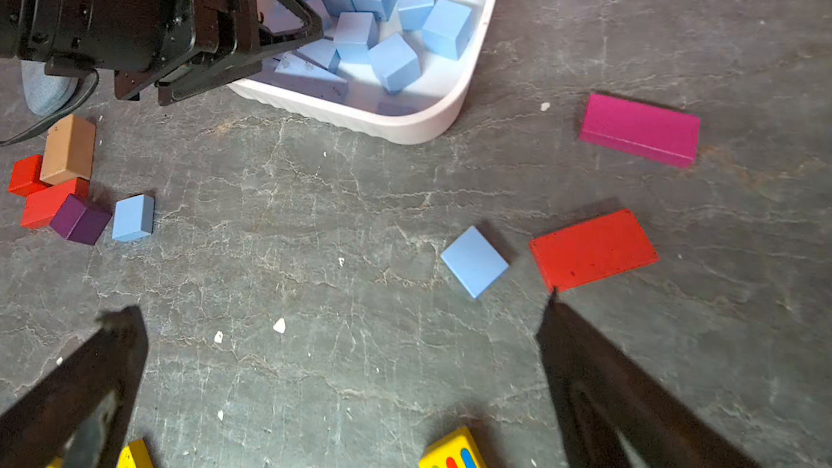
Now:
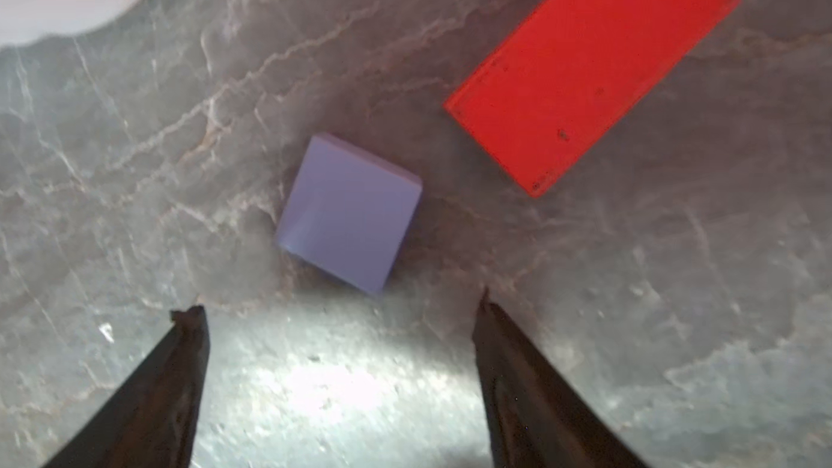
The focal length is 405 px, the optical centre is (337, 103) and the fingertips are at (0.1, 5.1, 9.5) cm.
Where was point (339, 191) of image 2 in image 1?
[476, 251]
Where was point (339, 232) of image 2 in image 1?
[469, 266]
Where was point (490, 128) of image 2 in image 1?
[544, 257]
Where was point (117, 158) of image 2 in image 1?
[379, 194]
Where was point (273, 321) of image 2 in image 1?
[417, 294]
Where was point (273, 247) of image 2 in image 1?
[431, 264]
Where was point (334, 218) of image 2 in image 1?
[469, 260]
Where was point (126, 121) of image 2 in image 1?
[390, 182]
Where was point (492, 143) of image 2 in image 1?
[543, 263]
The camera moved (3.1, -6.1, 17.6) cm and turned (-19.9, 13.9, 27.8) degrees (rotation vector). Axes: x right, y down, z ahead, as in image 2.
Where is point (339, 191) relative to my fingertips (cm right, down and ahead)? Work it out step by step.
Same point in image 1: (476, 251)
Lens distortion: small, but non-square pixels can throw off triangulation
Depth by eye: about 10.3 cm
Right of the camera = (x - centre x) * depth / focal length = (339 - 337) * 10.3 / 405 = 0.1 cm
Down from the camera = (y - centre y) * depth / focal length = (191 - 103) * 10.3 / 405 = 2.2 cm
From the fingertips = (right, down, depth) - fingertips = (0.1, 2.2, 10.3) - (0.1, 5.1, 9.5) = (0.0, -2.9, 0.8) cm
Between the fingers? no
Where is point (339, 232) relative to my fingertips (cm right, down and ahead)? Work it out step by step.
Same point in image 1: (469, 266)
Lens distortion: small, but non-square pixels can throw off triangulation
Depth by eye: about 10.3 cm
Right of the camera: about 0.0 cm
Down from the camera: about 3.1 cm
From the fingertips = (right, down, depth) - fingertips = (0.0, 3.1, 10.3) - (0.1, 5.1, 9.5) = (-0.1, -2.0, 0.8) cm
Between the fingers? no
